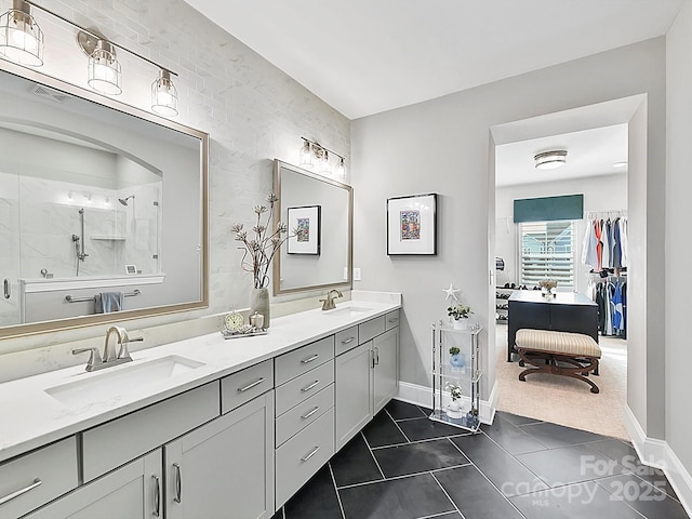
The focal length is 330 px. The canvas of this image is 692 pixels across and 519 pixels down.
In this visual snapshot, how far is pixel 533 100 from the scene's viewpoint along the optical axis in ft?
8.31

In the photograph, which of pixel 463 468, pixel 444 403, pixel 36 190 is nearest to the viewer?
pixel 36 190

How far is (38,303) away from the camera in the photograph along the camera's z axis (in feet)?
4.37

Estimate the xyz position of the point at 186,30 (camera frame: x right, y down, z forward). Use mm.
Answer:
(-901, -1292, 1879)

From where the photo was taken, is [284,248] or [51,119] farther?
[284,248]

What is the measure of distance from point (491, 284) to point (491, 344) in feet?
1.66

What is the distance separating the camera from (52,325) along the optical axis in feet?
4.48

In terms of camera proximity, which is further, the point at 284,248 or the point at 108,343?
the point at 284,248

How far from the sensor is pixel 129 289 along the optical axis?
162 cm

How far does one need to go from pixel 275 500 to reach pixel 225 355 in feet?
2.49

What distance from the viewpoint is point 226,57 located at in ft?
6.91

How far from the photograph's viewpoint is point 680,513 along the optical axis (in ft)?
5.73

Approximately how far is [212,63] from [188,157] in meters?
0.63

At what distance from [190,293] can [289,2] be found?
172 cm

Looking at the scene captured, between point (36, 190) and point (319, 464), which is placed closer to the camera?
point (36, 190)

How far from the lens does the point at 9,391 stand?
114 cm

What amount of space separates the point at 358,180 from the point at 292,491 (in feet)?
8.57

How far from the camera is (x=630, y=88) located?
7.20 ft

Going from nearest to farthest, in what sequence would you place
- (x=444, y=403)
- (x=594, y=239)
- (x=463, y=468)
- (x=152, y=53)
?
(x=152, y=53) → (x=463, y=468) → (x=444, y=403) → (x=594, y=239)

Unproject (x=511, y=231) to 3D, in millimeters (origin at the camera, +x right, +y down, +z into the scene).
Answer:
(3362, -558, 6734)

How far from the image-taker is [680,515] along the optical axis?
1.73 metres

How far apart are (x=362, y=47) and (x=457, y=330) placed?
2.21m

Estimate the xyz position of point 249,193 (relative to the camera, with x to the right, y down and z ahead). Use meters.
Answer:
(-0.66, -0.45, 2.27)
